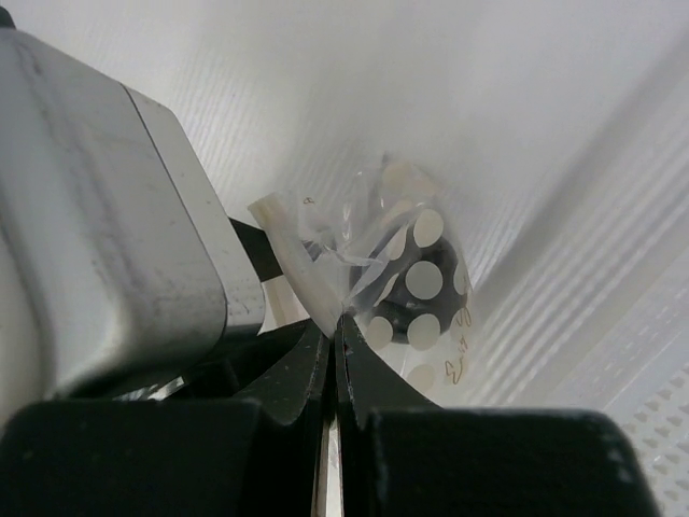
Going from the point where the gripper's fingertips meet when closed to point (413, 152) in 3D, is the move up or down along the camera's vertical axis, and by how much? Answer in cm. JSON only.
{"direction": "up", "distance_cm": 8.4}

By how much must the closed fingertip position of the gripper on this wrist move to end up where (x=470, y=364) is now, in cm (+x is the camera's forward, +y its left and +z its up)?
(11.6, -8.3, -4.4)

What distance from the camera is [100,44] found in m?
0.265

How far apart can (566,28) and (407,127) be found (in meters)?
0.096

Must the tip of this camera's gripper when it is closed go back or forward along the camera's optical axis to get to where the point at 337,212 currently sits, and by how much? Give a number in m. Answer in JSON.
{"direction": "forward", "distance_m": 0.110}

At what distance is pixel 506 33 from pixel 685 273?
165 mm

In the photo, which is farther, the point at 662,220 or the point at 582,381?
the point at 582,381

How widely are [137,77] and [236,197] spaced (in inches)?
3.86

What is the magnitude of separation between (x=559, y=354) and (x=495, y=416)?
0.254 metres

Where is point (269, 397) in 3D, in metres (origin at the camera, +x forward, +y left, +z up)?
(0.076, 0.013, -0.024)

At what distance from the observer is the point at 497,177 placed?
24.1cm

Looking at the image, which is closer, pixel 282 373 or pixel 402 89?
pixel 282 373

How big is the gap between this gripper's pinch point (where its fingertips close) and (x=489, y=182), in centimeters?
14.3

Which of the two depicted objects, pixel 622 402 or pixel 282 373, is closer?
pixel 282 373

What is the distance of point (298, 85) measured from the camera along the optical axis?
249mm

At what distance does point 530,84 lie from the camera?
22.8cm

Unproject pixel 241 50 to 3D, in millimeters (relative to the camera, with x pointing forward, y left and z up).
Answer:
(251, 62, 127)

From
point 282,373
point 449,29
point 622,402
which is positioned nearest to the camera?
point 282,373

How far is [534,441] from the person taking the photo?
32mm

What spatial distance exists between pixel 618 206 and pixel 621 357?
0.089m

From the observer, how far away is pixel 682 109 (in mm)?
219

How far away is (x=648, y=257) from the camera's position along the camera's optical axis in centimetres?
23.5

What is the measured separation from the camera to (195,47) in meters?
0.255

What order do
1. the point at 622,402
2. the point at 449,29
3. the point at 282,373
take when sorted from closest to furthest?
the point at 282,373 < the point at 449,29 < the point at 622,402

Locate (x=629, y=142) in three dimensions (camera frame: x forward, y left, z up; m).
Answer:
(0.226, -0.154, 0.065)

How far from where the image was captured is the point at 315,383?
85mm

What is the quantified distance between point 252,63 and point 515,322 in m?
0.223
